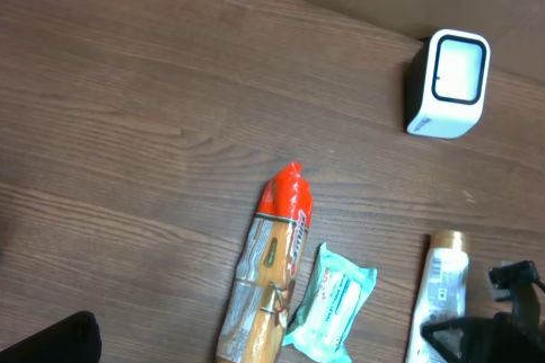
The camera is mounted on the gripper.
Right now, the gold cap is 43.8 centimetres from the gripper tips.
